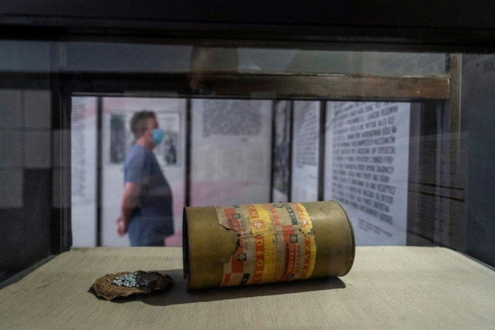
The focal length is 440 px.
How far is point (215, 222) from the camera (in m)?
0.773
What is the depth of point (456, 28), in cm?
72.3
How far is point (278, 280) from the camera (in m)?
0.797
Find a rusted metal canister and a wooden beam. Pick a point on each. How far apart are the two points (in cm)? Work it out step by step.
Rusted metal canister: pixel (265, 244), depth ≈ 76.8 cm
Wooden beam: pixel (330, 85), depth ≈ 102.7 cm
Offset across the image ≈ 36.4 cm
Depth offset = 102.7 − 76.8 = 25.9 cm
Total distance = √(offset across the image² + depth offset²) = √(36.4² + 25.9²) = 44.7 cm
